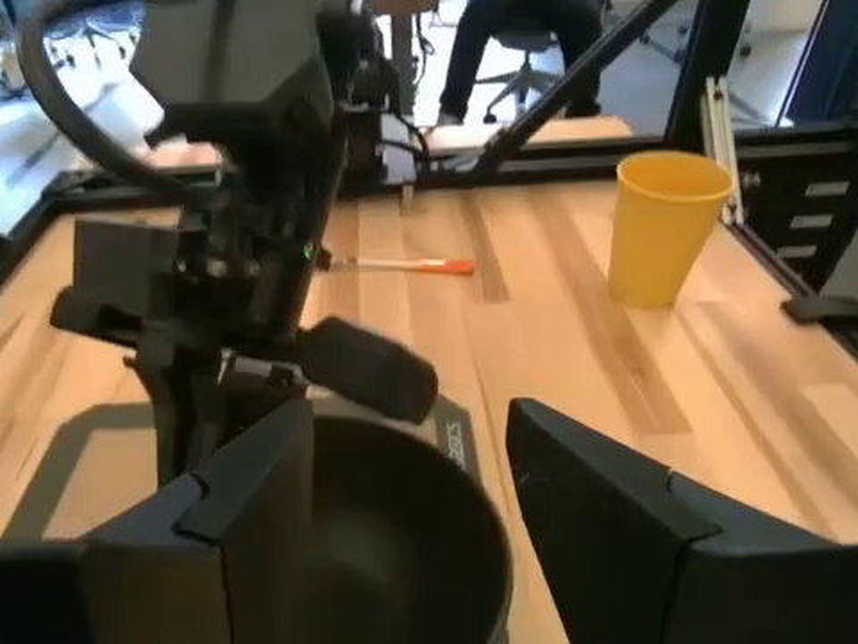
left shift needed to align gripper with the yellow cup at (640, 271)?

nope

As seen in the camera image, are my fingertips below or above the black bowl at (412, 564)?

above

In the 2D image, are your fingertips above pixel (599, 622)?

yep

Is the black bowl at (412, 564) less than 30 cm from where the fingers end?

yep

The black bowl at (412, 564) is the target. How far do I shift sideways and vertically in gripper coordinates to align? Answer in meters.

right 0.015, then down 0.160

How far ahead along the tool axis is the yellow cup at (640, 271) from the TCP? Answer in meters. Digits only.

0.351

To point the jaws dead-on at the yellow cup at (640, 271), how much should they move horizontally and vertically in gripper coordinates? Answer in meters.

right 0.211, then down 0.059

